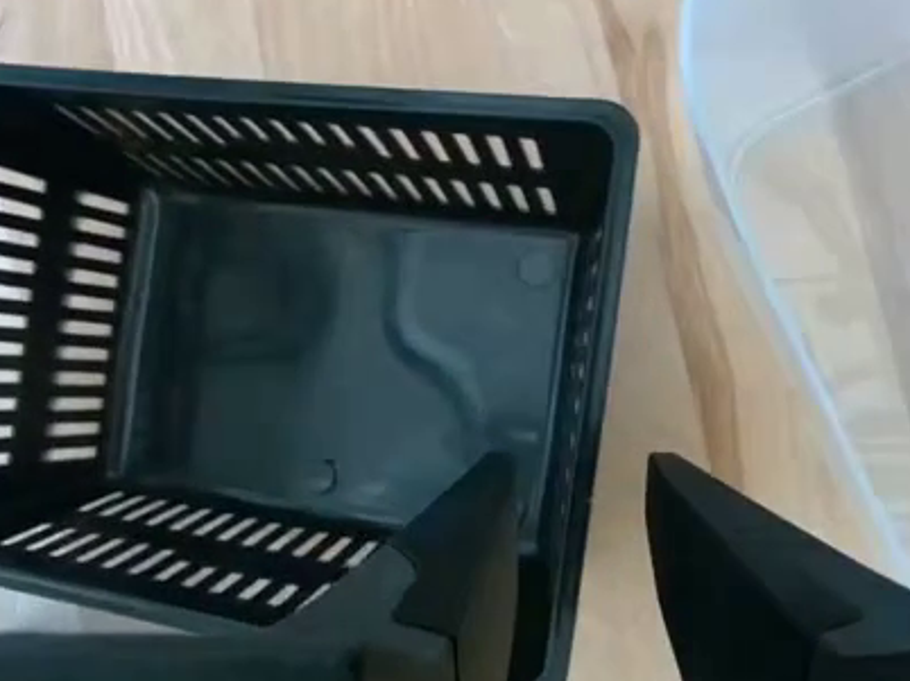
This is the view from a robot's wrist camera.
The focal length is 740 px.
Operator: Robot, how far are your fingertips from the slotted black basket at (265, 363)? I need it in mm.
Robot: 124
